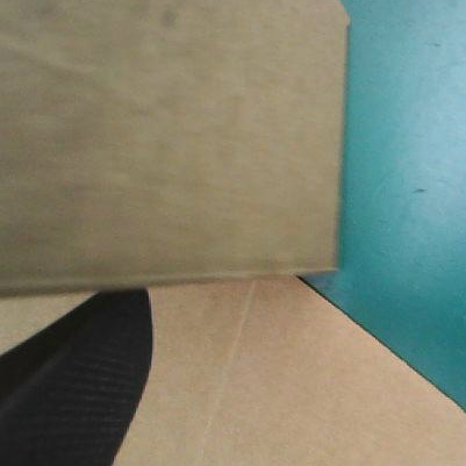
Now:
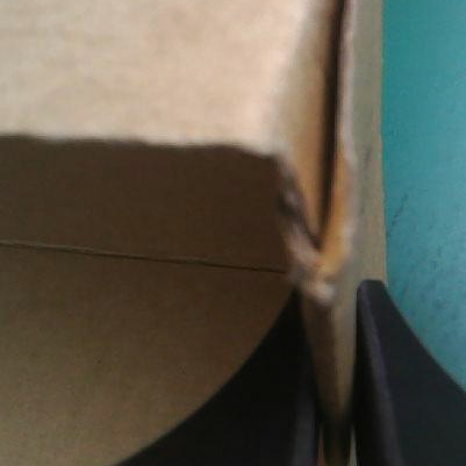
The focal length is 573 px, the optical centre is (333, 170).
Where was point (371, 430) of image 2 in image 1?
on the gripper
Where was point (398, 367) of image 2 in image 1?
on the gripper
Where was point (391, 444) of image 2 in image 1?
on the gripper
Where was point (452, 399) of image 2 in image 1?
on the gripper
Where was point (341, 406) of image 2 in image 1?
on the gripper
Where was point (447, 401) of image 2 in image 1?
on the gripper
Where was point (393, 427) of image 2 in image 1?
on the gripper
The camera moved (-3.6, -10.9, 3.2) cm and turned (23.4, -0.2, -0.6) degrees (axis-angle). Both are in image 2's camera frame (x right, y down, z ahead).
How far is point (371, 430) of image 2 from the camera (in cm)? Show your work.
Match in image 1: it moves with the camera, so can't triangulate
Depth by eye ≈ 7.9 cm
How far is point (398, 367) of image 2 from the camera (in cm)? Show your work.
Match in image 1: it moves with the camera, so can't triangulate
Depth by eye ≈ 8.5 cm
